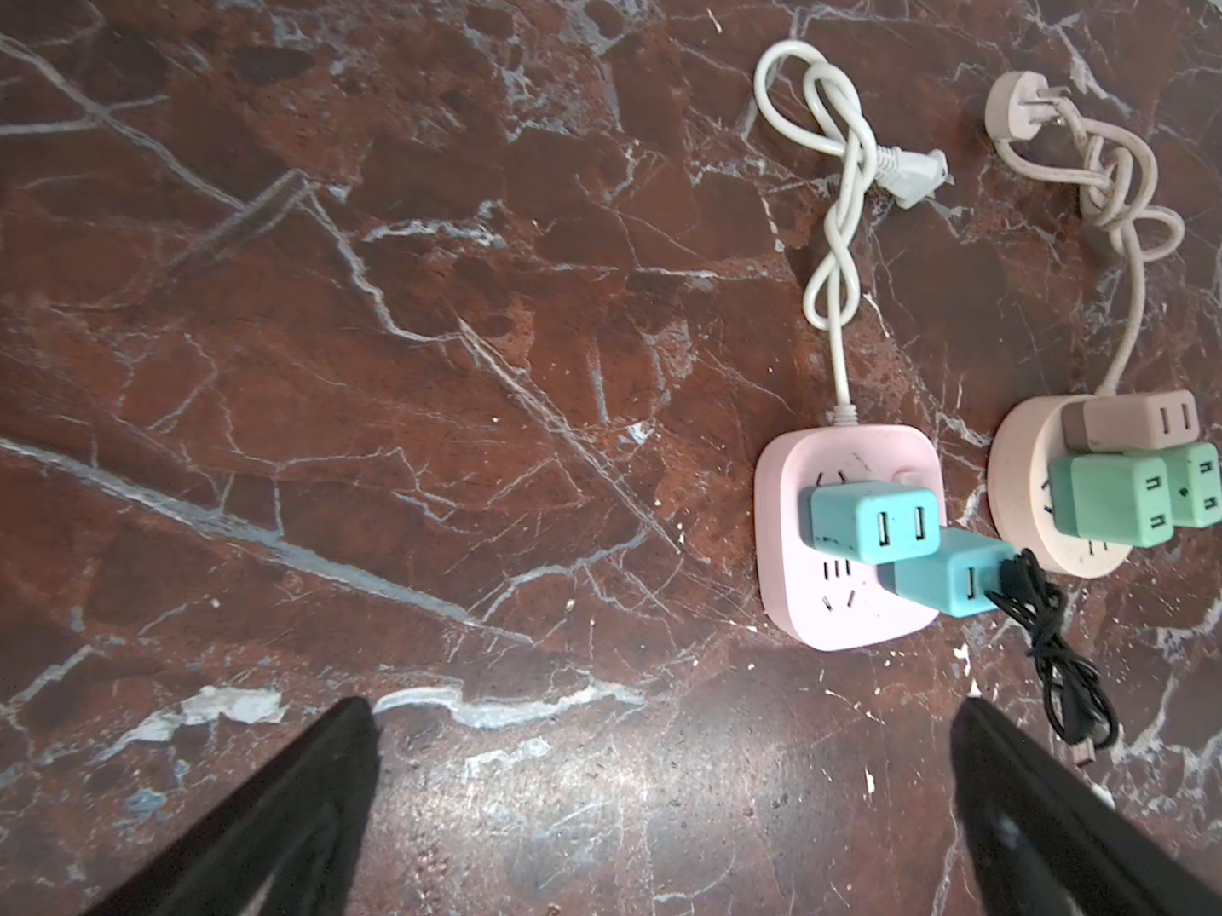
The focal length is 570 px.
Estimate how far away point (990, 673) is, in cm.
34.4
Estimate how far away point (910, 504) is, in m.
0.231
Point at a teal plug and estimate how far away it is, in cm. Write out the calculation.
Pixel: (873, 521)
Edges: (809, 523), (939, 523)
Span in the image = 939 - 809 = 130 px
True span ~ 5.2 cm
Depth = focal length * true span / span in the image = 570 * 5.2 / 130 = 22.8 cm
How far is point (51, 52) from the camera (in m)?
0.204
